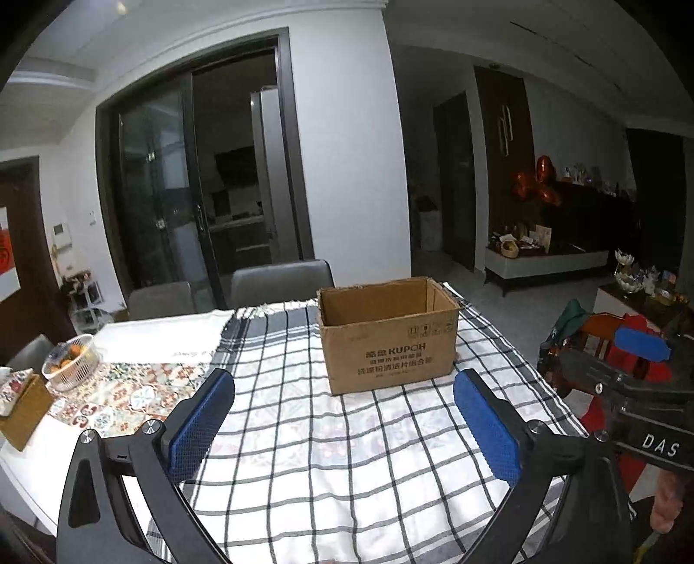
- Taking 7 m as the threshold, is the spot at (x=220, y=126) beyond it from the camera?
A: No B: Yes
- A
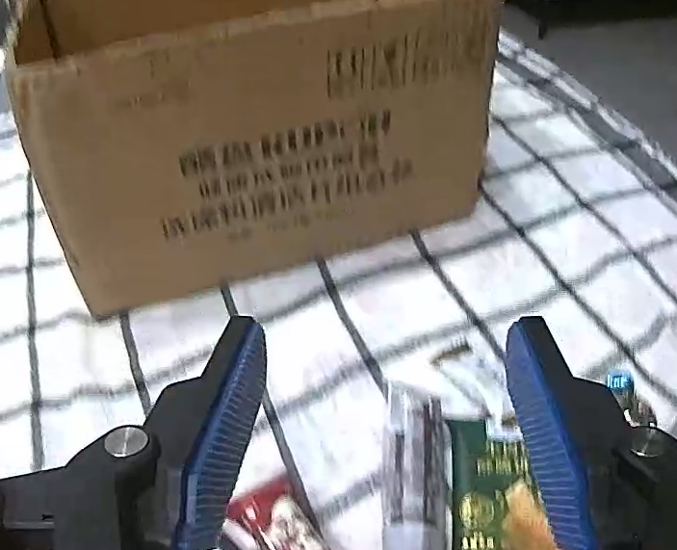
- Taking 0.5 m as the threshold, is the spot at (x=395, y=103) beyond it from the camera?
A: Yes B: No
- B
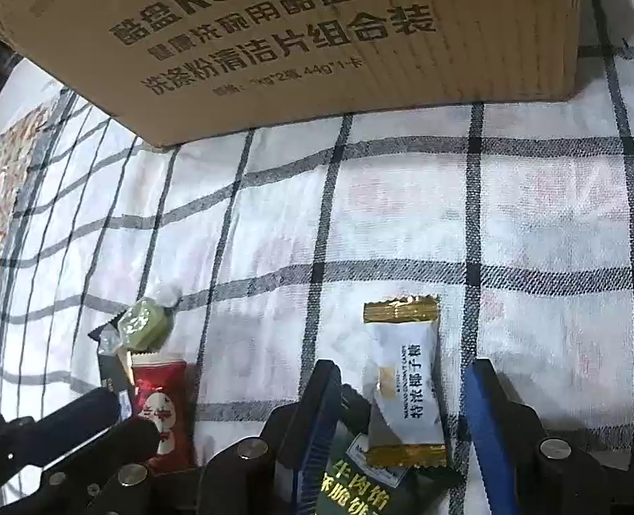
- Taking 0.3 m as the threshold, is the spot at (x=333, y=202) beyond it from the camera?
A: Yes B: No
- B
